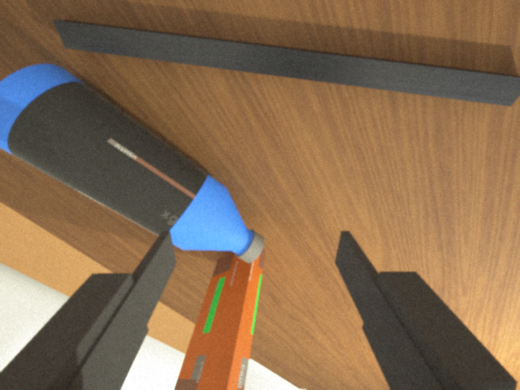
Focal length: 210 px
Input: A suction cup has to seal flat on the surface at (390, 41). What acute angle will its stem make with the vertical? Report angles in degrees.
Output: 0 degrees.
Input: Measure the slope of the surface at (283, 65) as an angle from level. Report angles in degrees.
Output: 0 degrees.
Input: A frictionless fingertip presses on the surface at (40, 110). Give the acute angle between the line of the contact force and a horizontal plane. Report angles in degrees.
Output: 39 degrees.
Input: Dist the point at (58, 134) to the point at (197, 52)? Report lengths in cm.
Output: 9.7 cm.
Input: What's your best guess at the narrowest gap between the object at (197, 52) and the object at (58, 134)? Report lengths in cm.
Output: 1.2 cm.
